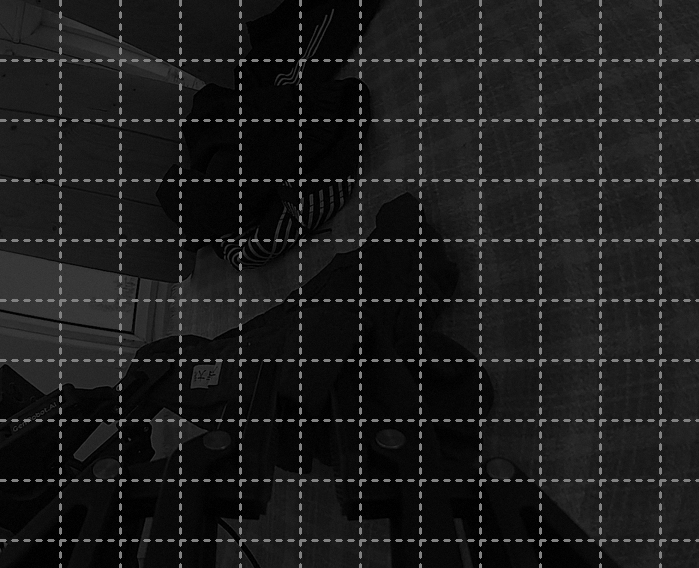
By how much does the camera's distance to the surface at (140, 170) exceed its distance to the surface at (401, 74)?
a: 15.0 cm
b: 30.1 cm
a

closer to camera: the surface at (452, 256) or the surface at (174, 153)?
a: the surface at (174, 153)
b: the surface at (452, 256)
b

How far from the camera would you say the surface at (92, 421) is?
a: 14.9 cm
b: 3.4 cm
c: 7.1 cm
a

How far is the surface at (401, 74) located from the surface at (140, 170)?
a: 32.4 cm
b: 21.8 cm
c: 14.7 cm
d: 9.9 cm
a

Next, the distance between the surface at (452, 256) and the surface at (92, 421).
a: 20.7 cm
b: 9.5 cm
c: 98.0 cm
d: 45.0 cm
a

